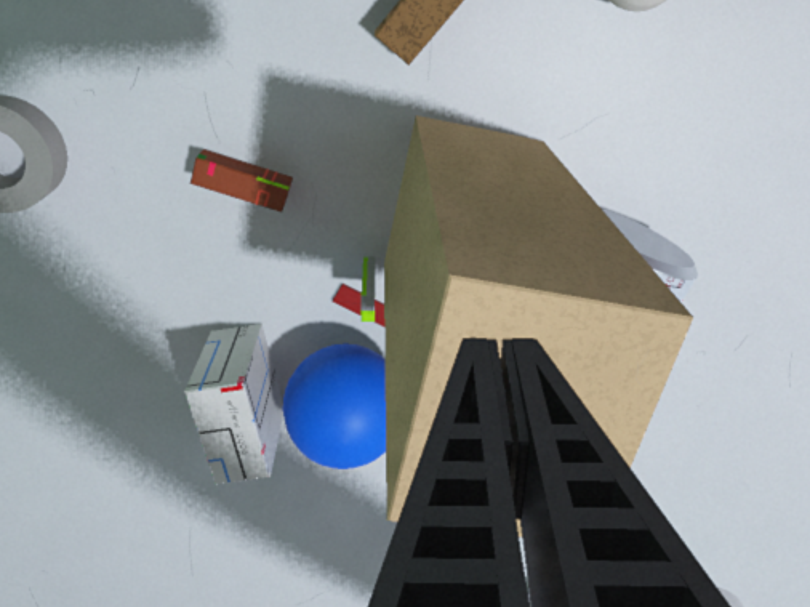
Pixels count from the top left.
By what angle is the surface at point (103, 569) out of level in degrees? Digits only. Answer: 0
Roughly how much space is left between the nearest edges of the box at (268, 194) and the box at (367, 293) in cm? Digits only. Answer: 6
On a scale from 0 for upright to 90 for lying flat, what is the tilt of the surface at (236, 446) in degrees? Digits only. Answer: 90
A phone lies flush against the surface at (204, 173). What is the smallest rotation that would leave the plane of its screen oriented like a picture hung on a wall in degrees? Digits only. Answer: 90
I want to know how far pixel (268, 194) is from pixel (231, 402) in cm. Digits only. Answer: 11
